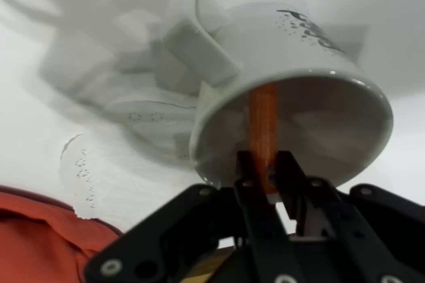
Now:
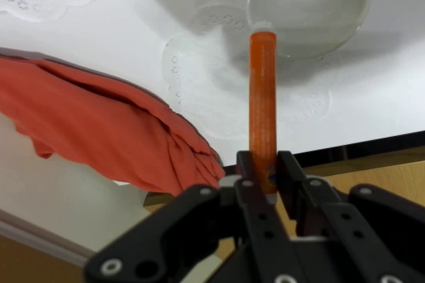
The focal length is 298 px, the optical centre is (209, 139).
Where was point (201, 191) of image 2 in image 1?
on the gripper
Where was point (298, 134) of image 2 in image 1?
hidden
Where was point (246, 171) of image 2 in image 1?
on the gripper
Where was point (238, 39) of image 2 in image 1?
[172, 137]
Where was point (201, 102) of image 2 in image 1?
[123, 204]
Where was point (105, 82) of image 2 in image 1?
out of view
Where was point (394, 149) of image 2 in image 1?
hidden
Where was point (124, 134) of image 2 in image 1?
[5, 269]
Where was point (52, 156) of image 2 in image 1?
out of view
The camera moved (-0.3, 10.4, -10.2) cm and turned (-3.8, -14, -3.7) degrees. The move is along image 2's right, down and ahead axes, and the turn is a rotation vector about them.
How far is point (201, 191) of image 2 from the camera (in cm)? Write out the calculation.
Match in image 1: it moves with the camera, so can't triangulate
Depth ≈ 11.9 cm
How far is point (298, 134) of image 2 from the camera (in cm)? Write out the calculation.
Match in image 1: hidden, so can't triangulate
Depth ≈ 47.8 cm
